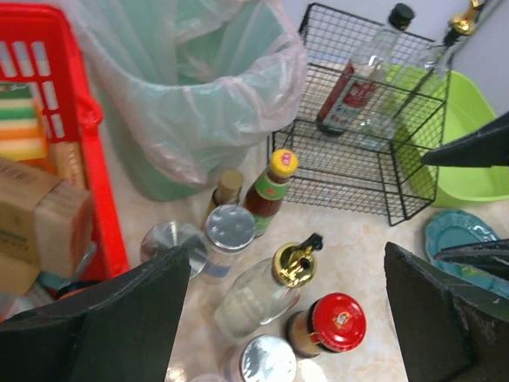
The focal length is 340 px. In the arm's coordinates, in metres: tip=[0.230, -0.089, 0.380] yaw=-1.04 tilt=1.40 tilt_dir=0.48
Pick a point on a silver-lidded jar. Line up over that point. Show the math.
Silver-lidded jar: pixel (259, 367)
Where the gripper would land: (206, 354)
Gap right in the picture ≈ 0.040 m
Gap up in the picture ≈ -0.026 m
Picture right, in the arm's axes = (cos(yaw), sin(yaw)) = (cos(-1.04), sin(-1.04)) = (0.506, -0.862)
Picture up, in the arm's axes = (-sin(yaw), cos(yaw)) = (0.862, 0.506)
Move = gap right × picture right + gap up × picture up = 0.040 × (0.506, -0.862) + (-0.026) × (0.862, 0.506) = (-0.002, -0.048) m
Goal = tip + move = (0.230, -0.089) + (-0.002, -0.048) = (0.228, -0.137) m
Length of the move = √((-0.002)² + (-0.048)²) = 0.048 m
Already lined up (within 0.02 m)? 0.048 ≥ 0.02, so no
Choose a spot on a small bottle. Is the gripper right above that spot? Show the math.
Small bottle: pixel (265, 195)
Where the gripper would land: (206, 354)
Gap right in the picture ≈ 0.042 m
Gap up in the picture ≈ 0.178 m
Picture right, in the arm's axes = (cos(yaw), sin(yaw)) = (cos(-1.04), sin(-1.04)) = (0.506, -0.862)
Picture up, in the arm's axes = (-sin(yaw), cos(yaw)) = (0.862, 0.506)
Move = gap right × picture right + gap up × picture up = 0.042 × (0.506, -0.862) + 0.178 × (0.862, 0.506) = (0.175, 0.054) m
Goal = tip + move = (0.230, -0.089) + (0.175, 0.054) = (0.405, -0.035) m
Length of the move = √(0.175² + 0.054²) = 0.183 m
Lined up (within 0.02 m)? 0.183 ≥ 0.02, so no
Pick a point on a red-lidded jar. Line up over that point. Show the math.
Red-lidded jar: pixel (331, 326)
Where the gripper would land: (206, 354)
Gap right in the picture ≈ 0.126 m
Gap up in the picture ≈ 0.020 m
Picture right, in the arm's axes = (cos(yaw), sin(yaw)) = (cos(-1.04), sin(-1.04)) = (0.506, -0.862)
Picture up, in the arm's axes = (-sin(yaw), cos(yaw)) = (0.862, 0.506)
Move = gap right × picture right + gap up × picture up = 0.126 × (0.506, -0.862) + 0.020 × (0.862, 0.506) = (0.081, -0.098) m
Goal = tip + move = (0.230, -0.089) + (0.081, -0.098) = (0.311, -0.187) m
Length of the move = √(0.081² + (-0.098)²) = 0.127 m
Already lined up (within 0.02 m)? 0.127 ≥ 0.02, so no
